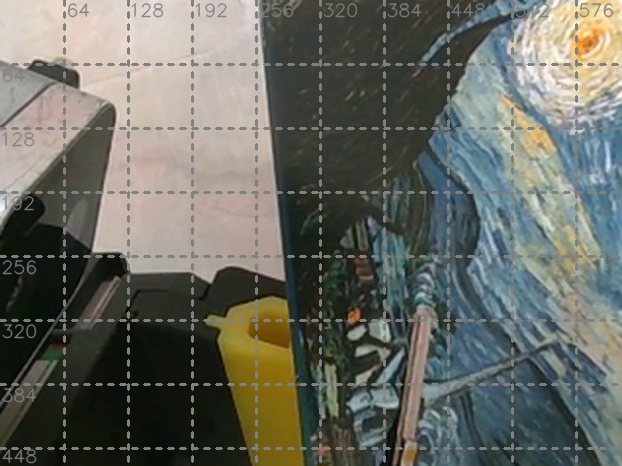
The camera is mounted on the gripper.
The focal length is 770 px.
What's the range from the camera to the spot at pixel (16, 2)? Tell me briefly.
Somewhere near 477 millimeters.
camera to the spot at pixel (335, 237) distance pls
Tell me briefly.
Looks like 129 millimeters.
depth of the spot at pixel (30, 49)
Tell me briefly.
It's 443 millimeters away.
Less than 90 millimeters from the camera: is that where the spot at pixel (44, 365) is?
no
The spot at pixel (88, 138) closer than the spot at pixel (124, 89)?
yes
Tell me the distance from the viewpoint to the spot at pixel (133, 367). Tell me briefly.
Its depth is about 173 millimeters.
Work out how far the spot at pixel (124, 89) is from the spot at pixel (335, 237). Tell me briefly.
Just about 248 millimeters.
